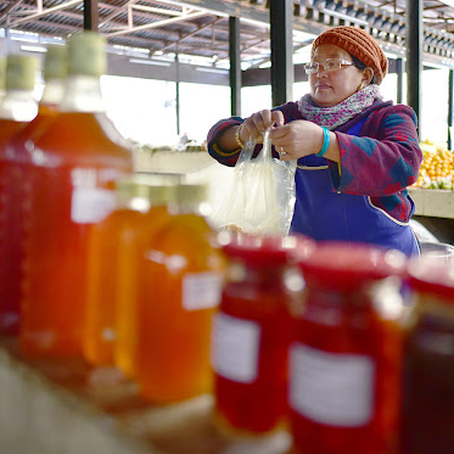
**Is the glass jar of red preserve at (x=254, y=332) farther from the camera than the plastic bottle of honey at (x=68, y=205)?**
no

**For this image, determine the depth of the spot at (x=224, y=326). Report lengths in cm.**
The spot at (x=224, y=326) sits about 48 cm away.

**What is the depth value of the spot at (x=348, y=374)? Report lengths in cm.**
42 cm or so.

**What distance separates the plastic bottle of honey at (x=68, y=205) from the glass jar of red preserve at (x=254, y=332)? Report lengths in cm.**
Best guess: 23 cm.

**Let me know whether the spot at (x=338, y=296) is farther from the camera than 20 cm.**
yes

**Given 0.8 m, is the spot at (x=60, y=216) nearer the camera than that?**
yes

